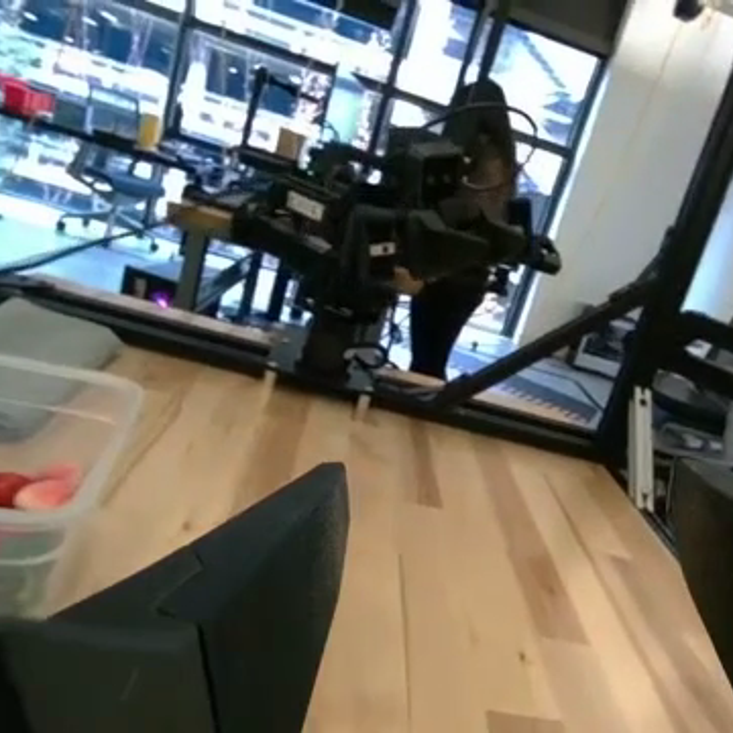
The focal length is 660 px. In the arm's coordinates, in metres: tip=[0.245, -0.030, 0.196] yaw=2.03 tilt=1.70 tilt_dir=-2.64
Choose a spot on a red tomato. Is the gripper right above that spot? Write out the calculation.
Red tomato: at (1, 485)
Spot straight below the gripper: below the image
Offset right in the image ~ -0.204 m
Offset up in the image ~ 0.217 m
Image right, in the arm's axes = (cos(yaw), sin(yaw)) = (cos(2.03), sin(2.03)) = (-0.443, 0.896)
Image up, in the arm's axes = (-sin(yaw), cos(yaw)) = (-0.896, -0.443)
Move = offset right * image right + offset up * image up = -0.204 * (-0.443, 0.896) + 0.217 * (-0.896, -0.443) = (-0.104, -0.279) m
Goal = tip + move = (0.245, -0.030) + (-0.104, -0.279) = (0.141, -0.309) m
Length of the move = sqrt((-0.104)**2 + (-0.279)**2) = 0.298 m
Lined up (within 0.02 m)? 0.298 >= 0.02, so no
